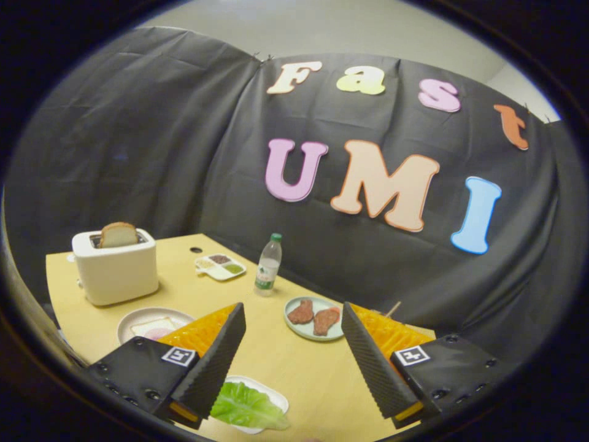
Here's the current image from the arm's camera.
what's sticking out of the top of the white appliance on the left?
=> a slice of bread
Give me the depth of pixel x=392, y=116. No need to be exact.
=> ~24 inches
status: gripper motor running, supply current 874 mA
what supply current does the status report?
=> 874 mA
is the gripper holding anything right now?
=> No, the jaws are open and empty.
In this photo, does the pale green plate at x=296, y=328 lie less than 40 inches from the point the shot was taken from? (yes/no)
=> yes
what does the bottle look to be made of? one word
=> Plastic
